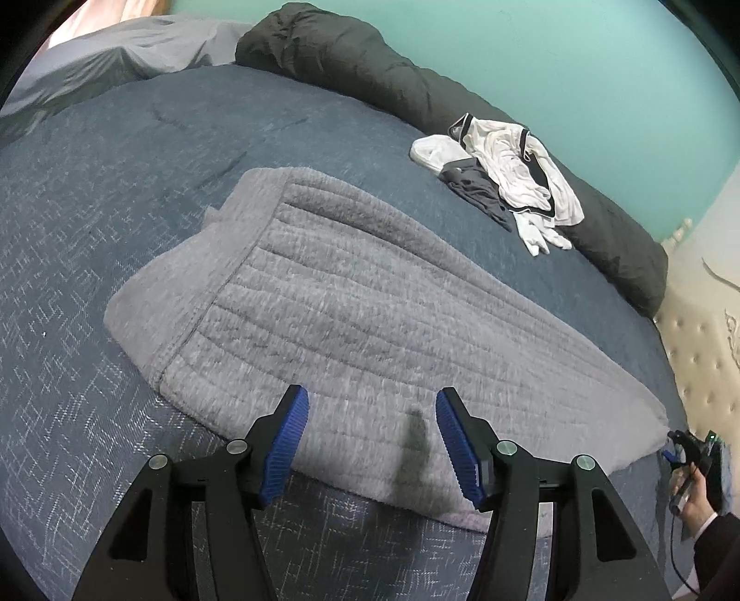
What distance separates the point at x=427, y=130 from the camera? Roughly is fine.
62 centimeters
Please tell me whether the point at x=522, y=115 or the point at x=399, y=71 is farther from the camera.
the point at x=522, y=115
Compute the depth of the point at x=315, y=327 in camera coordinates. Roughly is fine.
13 centimeters
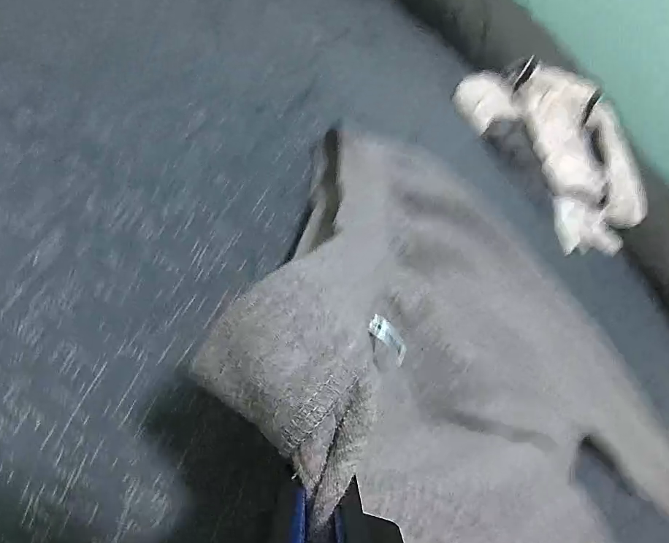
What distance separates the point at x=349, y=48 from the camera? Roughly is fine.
55 centimeters
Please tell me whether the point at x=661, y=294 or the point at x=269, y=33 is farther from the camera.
the point at x=661, y=294
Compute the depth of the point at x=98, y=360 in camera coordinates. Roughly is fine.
18 centimeters
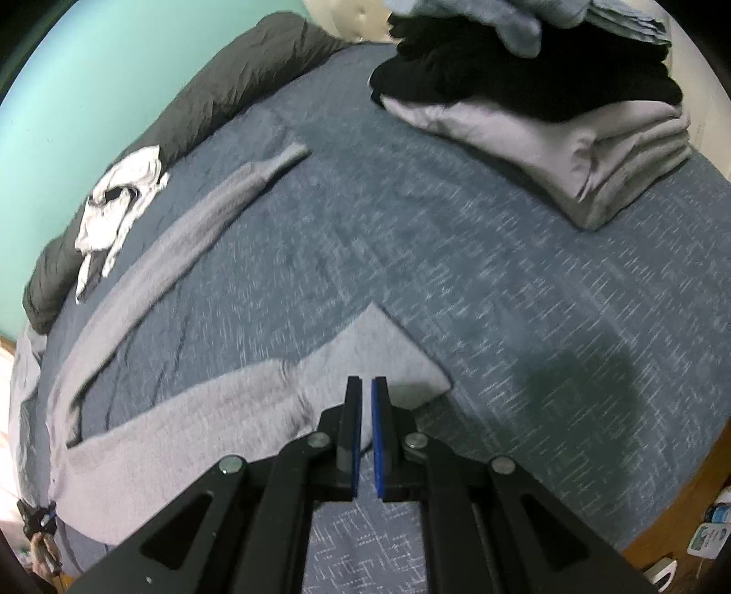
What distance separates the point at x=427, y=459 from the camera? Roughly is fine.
7 centimeters
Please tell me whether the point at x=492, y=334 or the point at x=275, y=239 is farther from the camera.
the point at x=275, y=239
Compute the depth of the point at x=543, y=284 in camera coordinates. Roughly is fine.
15 centimeters
